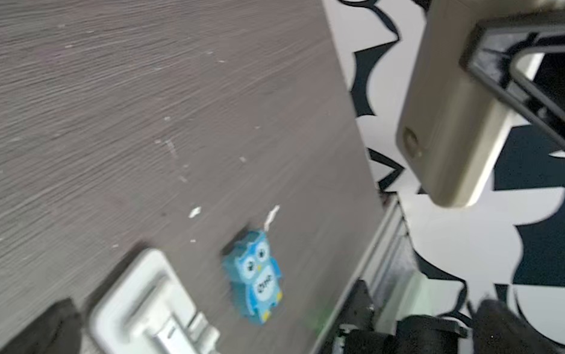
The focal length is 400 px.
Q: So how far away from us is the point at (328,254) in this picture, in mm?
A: 557 mm.
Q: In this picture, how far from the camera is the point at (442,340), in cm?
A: I'd estimate 46.2 cm.
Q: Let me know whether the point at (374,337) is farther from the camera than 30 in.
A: No.
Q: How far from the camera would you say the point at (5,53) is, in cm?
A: About 24.3 cm from the camera.
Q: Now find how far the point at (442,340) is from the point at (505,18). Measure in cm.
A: Best guess: 40.9 cm.
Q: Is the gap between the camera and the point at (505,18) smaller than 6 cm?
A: No.
